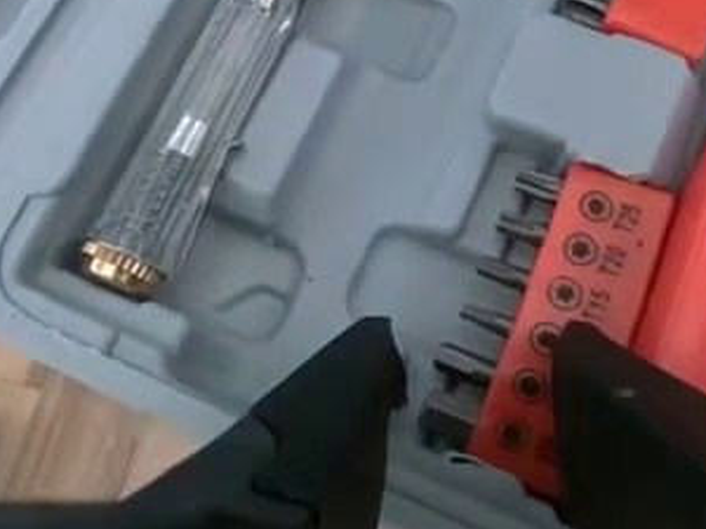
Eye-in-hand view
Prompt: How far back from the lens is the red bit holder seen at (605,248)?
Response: Around 10.8 cm

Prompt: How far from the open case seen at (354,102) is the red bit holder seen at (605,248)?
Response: Around 4.9 cm

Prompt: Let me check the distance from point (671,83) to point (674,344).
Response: Around 4.0 cm

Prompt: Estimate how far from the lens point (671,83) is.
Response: Around 11.2 cm

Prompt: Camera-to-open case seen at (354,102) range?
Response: Around 12.8 cm

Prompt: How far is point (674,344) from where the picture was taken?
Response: Around 10.1 cm

